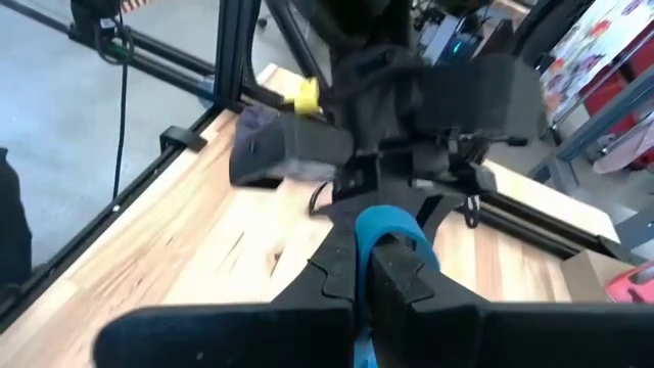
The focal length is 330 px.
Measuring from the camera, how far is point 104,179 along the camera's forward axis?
122.4cm

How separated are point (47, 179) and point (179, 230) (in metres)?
1.131

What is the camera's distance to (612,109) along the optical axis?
1.410 meters

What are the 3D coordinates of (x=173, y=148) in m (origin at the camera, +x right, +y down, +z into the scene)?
(-0.209, -0.046, 0.453)

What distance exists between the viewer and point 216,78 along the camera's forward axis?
1.646ft

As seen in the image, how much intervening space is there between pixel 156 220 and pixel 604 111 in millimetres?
1807

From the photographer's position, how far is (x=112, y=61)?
54.3 cm

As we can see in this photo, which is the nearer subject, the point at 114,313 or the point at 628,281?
the point at 114,313

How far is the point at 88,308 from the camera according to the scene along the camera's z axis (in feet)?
0.993

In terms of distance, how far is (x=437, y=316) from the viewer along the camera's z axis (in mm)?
49

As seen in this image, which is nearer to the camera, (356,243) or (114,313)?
(356,243)

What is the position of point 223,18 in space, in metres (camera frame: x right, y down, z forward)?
(-0.134, -0.214, 0.433)

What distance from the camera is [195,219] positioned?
393mm

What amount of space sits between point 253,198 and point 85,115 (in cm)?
134.9

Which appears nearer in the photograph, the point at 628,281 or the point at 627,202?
the point at 628,281

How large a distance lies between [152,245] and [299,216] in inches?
6.94

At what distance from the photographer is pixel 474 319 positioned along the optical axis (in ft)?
0.128

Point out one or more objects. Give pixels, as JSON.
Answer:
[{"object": "blue band", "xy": [386, 225]}]
